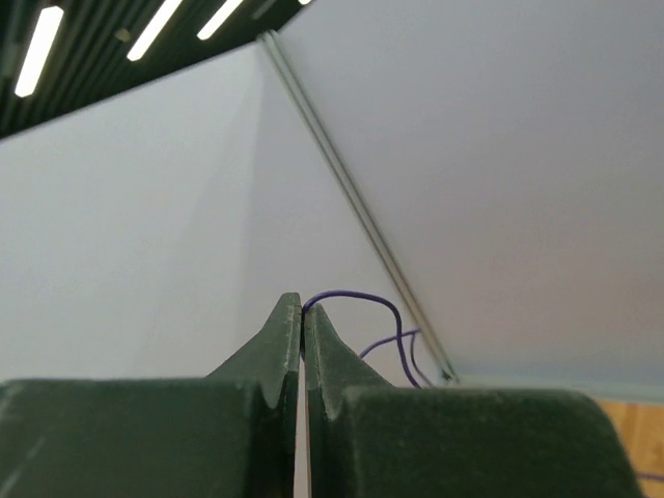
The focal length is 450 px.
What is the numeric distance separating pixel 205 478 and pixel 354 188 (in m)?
1.062

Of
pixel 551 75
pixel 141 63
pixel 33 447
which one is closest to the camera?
pixel 33 447

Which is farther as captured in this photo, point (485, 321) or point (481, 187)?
point (485, 321)

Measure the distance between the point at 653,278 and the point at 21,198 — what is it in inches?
40.67

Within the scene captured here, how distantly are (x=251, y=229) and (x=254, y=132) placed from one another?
209 mm

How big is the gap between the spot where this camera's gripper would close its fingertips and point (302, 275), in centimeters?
80.1

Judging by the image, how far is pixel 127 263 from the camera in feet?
2.315

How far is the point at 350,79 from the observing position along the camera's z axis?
0.934 m

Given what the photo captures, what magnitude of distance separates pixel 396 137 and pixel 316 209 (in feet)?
0.753

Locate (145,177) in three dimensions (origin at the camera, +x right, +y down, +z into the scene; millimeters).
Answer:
(-320, -122, 749)

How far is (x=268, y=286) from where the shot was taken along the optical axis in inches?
34.80

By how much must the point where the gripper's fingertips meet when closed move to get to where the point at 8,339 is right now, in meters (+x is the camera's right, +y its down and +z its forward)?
(-0.432, 0.104, 0.431)

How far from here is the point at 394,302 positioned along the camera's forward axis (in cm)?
113.7

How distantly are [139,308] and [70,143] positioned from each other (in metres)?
0.282

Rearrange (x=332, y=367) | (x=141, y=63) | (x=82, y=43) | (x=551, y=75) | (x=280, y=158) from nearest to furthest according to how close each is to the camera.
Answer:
(x=332, y=367) < (x=551, y=75) < (x=280, y=158) < (x=82, y=43) < (x=141, y=63)

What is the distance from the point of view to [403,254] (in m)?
1.101

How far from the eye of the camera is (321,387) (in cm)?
7.7

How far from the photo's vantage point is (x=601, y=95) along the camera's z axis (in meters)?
0.710

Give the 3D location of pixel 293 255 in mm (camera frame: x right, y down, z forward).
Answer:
(-83, 14, 941)

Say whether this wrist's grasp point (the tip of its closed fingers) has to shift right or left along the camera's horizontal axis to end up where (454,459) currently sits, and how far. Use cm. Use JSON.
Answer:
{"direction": "right", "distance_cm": 1.8}

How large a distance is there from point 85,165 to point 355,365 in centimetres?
73.3

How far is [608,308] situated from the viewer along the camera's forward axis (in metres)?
0.880

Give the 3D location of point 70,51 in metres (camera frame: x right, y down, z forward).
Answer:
(-2.038, -1.537, 3.348)

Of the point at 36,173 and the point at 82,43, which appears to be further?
the point at 82,43

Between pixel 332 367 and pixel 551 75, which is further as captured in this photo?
pixel 551 75

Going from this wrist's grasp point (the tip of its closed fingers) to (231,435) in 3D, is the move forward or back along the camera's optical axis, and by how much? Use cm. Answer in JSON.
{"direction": "back", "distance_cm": 11.4}

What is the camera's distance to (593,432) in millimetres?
34
